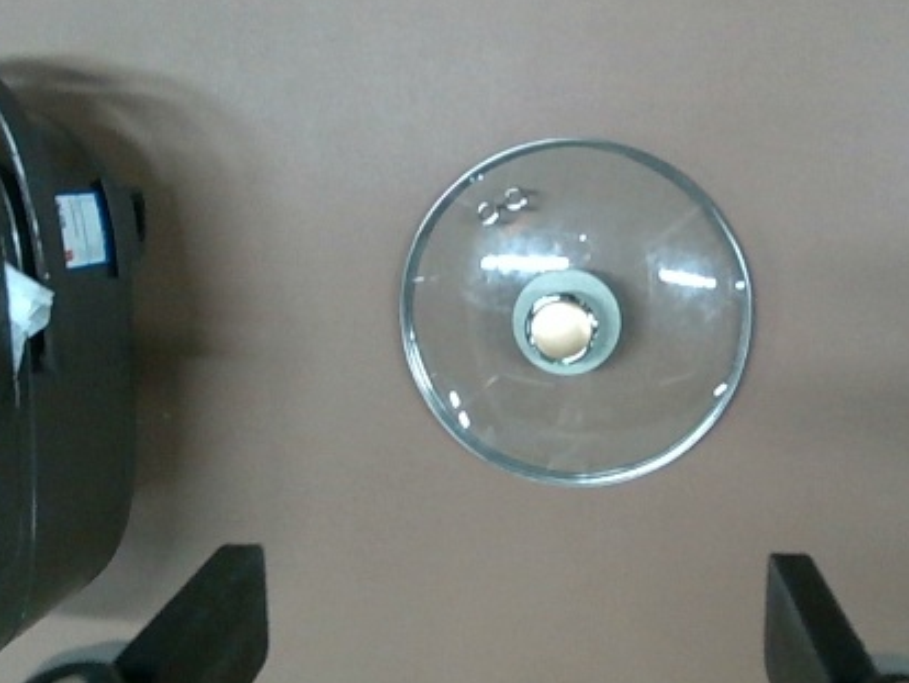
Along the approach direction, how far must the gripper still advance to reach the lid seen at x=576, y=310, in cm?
Roughly 36.9 cm ahead of the tips.

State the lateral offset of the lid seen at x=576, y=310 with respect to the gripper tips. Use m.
Best guess: 0.013 m to the right.

